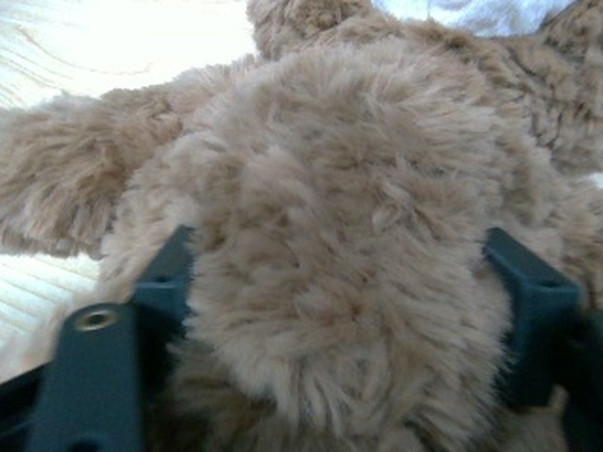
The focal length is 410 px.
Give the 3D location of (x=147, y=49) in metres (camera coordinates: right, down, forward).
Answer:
(-0.086, -0.098, 0.225)

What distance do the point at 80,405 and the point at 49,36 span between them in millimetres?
256

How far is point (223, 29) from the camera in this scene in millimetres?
227

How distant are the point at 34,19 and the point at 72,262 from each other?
6.51 inches

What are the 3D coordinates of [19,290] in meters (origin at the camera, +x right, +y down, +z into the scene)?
(-0.122, 0.028, 0.173)

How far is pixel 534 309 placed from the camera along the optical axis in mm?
72

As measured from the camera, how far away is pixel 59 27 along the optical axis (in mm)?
237

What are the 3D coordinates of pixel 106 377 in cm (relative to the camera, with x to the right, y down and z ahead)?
(-2.7, 2.1, 5.5)

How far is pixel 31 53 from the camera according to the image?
0.755ft

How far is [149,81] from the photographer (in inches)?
8.48

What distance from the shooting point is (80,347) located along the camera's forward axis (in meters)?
0.061

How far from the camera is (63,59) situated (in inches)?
8.90

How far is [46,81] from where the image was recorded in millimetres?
221

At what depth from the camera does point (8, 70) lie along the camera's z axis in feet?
0.741

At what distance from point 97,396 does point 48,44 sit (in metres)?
0.251
